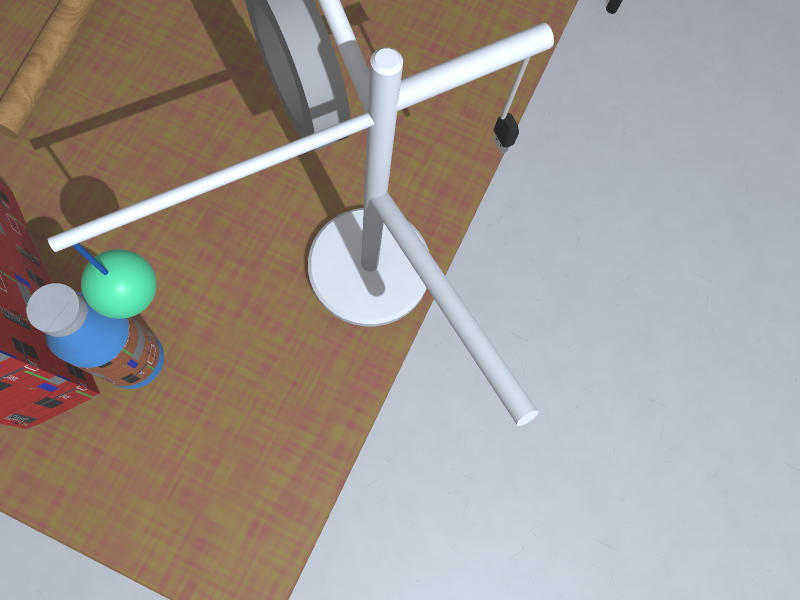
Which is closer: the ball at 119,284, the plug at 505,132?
It's the ball.
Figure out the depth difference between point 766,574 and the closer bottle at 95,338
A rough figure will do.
Just about 89 centimetres.
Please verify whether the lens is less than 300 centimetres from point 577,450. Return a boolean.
True
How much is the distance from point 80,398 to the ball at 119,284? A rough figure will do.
That's roughly 20 centimetres.
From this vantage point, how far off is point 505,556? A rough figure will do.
I'd estimate 129 centimetres.
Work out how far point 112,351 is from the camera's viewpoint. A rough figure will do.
Roughly 45 centimetres from the viewpoint.
